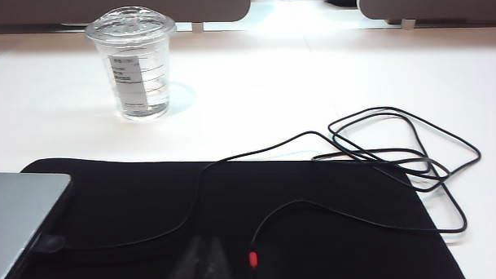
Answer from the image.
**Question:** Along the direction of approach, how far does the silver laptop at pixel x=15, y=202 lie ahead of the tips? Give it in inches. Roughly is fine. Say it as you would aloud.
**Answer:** six inches

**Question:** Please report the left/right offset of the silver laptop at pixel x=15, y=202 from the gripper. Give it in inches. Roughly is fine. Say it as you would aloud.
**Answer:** left seven inches

